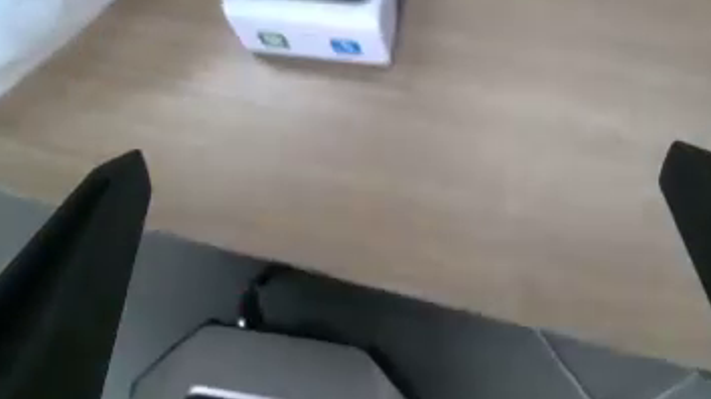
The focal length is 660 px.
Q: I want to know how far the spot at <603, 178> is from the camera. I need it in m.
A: 0.357 metres.
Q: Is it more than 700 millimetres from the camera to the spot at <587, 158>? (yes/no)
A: no
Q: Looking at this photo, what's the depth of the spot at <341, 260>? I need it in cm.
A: Its depth is about 36.9 centimetres.
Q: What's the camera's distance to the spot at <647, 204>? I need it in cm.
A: 35.1 centimetres.
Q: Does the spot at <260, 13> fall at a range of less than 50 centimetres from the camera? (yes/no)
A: yes
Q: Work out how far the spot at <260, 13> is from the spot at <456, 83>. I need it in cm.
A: My estimate is 11.7 centimetres.
